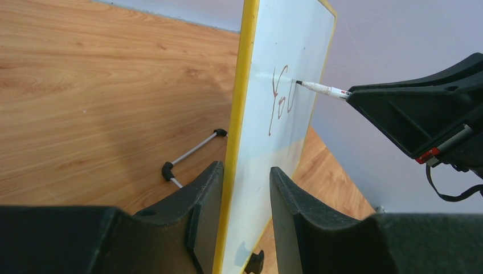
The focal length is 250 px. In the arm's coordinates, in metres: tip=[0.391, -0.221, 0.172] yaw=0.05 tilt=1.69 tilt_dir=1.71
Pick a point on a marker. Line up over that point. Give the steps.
Marker: at (331, 91)
Going straight down, the gripper lands at: (243, 171)
Error right in the image ≈ 0.070 m
Error up in the image ≈ 0.110 m
Image right, in the arm's axes = (cos(yaw), sin(yaw)) = (cos(0.05), sin(0.05)) = (0.999, 0.050)
Image up, in the arm's axes = (-sin(yaw), cos(yaw)) = (-0.050, 0.999)
Move = error right * image right + error up * image up = 0.070 * (0.999, 0.050) + 0.110 * (-0.050, 0.999) = (0.064, 0.113) m
New position = tip + move = (0.391, -0.221) + (0.064, 0.113) = (0.455, -0.108) m
Distance to move = sqrt(0.064^2 + 0.113^2) = 0.130 m
Lined up before moving (within 0.02 m)? 0.130 >= 0.02, so no
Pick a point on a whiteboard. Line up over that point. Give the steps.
Whiteboard: at (295, 23)
Going straight down, the gripper lands at: (243, 171)
Error right in the image ≈ -0.011 m (as if seen from straight overhead; perspective puts the point's pixel right of the landing spot)
Error up in the image ≈ 0.085 m
Image right, in the arm's axes = (cos(yaw), sin(yaw)) = (cos(0.05), sin(0.05)) = (0.999, 0.050)
Image up, in the arm's axes = (-sin(yaw), cos(yaw)) = (-0.050, 0.999)
Move = error right * image right + error up * image up = -0.011 * (0.999, 0.050) + 0.085 * (-0.050, 0.999) = (-0.015, 0.084) m
New position = tip + move = (0.391, -0.221) + (-0.015, 0.084) = (0.376, -0.137) m
Distance to move = sqrt((-0.015)^2 + 0.084^2) = 0.085 m
Lined up before moving (within 0.02 m)? 0.085 >= 0.02, so no
